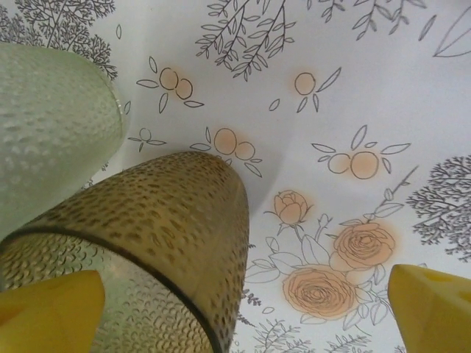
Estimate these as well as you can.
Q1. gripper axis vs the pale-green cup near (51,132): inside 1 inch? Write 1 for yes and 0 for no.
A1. 0

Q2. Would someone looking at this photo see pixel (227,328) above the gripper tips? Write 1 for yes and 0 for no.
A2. 0

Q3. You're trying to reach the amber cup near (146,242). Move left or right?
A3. left

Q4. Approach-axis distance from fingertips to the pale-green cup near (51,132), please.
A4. 22 millimeters

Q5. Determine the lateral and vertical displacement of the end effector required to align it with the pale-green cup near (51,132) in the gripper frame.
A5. left: 64 millimeters, up: 44 millimeters

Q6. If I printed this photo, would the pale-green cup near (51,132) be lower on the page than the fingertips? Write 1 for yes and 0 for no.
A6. 0

